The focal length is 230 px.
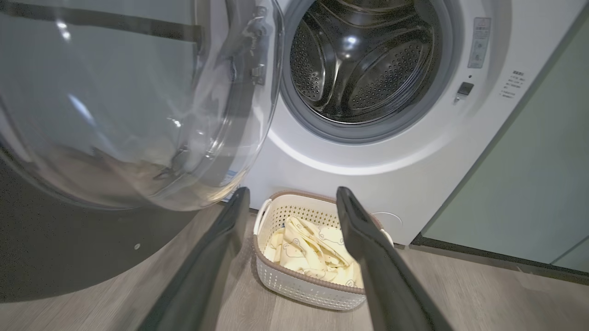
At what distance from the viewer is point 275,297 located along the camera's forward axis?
1.717 feet

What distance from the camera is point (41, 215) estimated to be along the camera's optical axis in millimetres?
155

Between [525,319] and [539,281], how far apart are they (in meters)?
0.204

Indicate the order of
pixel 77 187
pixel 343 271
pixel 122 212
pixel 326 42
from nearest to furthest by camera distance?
1. pixel 77 187
2. pixel 122 212
3. pixel 326 42
4. pixel 343 271

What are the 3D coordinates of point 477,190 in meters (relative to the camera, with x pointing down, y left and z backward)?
(0.069, -0.432, -0.515)

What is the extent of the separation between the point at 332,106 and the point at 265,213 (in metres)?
0.303

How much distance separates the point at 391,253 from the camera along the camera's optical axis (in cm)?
6.6

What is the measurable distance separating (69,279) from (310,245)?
42.4 centimetres

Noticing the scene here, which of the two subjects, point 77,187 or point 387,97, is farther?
point 387,97

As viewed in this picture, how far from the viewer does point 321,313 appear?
0.508 m

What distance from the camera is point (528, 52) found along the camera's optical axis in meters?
0.346

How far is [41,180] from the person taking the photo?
5.91 inches

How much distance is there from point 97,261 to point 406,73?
54.0 cm

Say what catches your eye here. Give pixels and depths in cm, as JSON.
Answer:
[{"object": "drum", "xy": [363, 60], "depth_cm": 43.8}]

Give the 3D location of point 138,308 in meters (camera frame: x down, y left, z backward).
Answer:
(0.321, 0.335, -0.470)

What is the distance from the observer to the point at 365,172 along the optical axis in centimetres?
54.7

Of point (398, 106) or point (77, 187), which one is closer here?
point (77, 187)

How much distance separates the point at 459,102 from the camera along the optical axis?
42.9 centimetres
